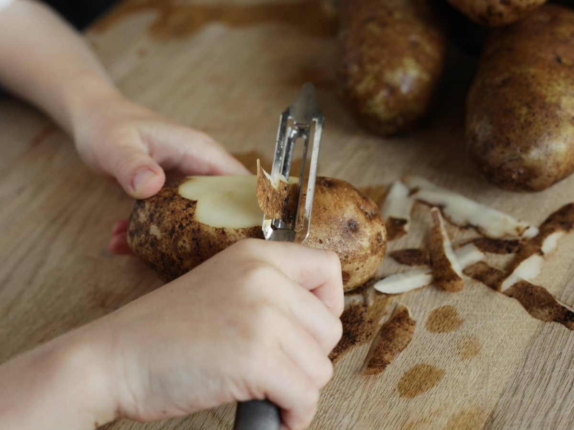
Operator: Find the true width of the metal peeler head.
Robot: About 2.1 centimetres.
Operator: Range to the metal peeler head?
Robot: About 40.4 centimetres.
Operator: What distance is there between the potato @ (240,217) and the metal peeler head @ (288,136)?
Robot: About 5.0 centimetres.
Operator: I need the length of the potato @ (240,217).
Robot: About 12.1 centimetres.
